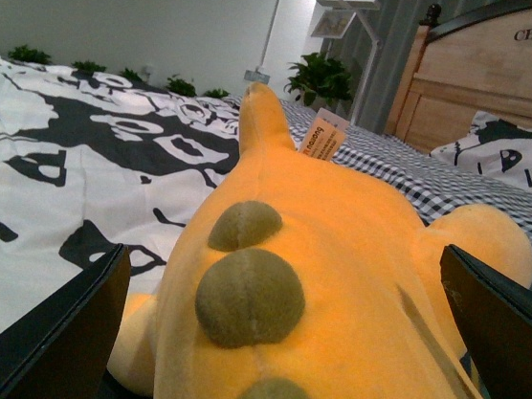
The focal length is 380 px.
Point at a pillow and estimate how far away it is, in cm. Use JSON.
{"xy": [509, 155], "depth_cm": 109.9}
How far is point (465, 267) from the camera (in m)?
0.094
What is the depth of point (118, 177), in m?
0.392
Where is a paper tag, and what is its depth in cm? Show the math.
Location: (322, 135)
Edge pixels: (309, 128), (339, 145)
Size in pixels = √((339 - 309)² + (145 - 128)²) = 34 px
Actual size ≈ 2.1 cm
Depth = focal length × actual size / size in pixels = 380 × 2.1 / 34 = 23.5 cm
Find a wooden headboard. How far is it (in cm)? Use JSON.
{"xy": [481, 64], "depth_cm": 147.2}
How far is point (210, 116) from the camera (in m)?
0.980
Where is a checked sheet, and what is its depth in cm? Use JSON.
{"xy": [395, 169], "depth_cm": 67.7}
